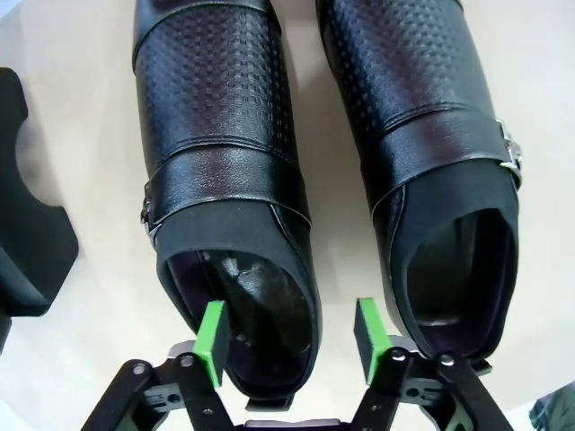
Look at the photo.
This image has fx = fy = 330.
Ranking pixel x=118, y=87 and pixel x=200, y=344 by depth, the farther comes out as pixel x=118, y=87.
Ranking pixel x=309, y=366 and the stand at pixel x=28, y=243 by depth, the farther comes out as the stand at pixel x=28, y=243.
Ranking pixel x=529, y=269 and pixel x=79, y=136 by depth, the farther comes out as pixel x=529, y=269.
Pixel x=328, y=133 is at a depth of 19.4 cm.
The segment joining the stand at pixel x=28, y=243 and pixel x=529, y=269 has a length of 40.2 cm.
Seen from the camera, pixel x=296, y=122 lies at a depth of 19.2 cm.
From pixel x=79, y=136 to pixel x=328, y=133 it is 17.5 cm.
A string stretched from pixel x=200, y=344 to pixel x=309, y=366 would measure 6.8 cm.
